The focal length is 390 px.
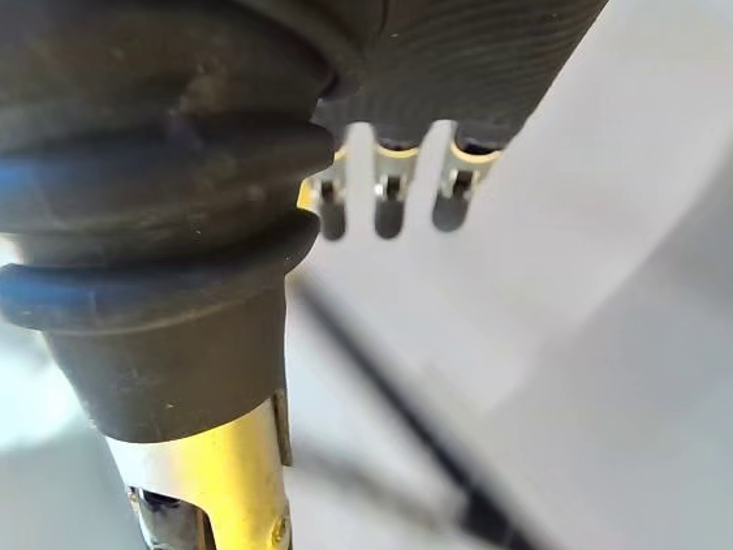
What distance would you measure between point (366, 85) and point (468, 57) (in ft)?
0.071

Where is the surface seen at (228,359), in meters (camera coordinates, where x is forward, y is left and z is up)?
(0.063, 0.023, -0.014)

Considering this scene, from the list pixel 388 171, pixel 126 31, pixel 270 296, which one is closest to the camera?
pixel 126 31

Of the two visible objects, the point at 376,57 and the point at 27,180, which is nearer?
the point at 27,180

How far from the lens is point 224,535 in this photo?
0.077 metres

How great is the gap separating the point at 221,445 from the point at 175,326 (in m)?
0.029

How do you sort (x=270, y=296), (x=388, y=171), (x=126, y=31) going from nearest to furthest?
1. (x=126, y=31)
2. (x=270, y=296)
3. (x=388, y=171)

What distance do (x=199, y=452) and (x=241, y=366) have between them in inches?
0.73

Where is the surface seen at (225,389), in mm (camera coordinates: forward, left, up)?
(66, 24, -20)

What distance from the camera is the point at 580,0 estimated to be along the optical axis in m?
0.067

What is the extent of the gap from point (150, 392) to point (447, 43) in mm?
78

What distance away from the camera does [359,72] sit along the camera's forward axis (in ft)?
0.222

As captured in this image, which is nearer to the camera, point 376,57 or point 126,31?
point 126,31

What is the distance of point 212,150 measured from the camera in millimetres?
48

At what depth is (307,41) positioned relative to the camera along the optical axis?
2.10 inches

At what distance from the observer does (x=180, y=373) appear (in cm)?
6.0

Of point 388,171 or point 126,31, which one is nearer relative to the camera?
point 126,31

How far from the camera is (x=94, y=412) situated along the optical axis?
6.4cm

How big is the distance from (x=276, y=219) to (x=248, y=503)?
2.30 inches

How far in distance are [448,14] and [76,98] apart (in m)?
0.056

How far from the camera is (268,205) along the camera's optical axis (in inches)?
2.38

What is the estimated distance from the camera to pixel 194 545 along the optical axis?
2.99 inches

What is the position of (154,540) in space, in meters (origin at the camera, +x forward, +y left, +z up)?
(0.075, 0.043, -0.053)
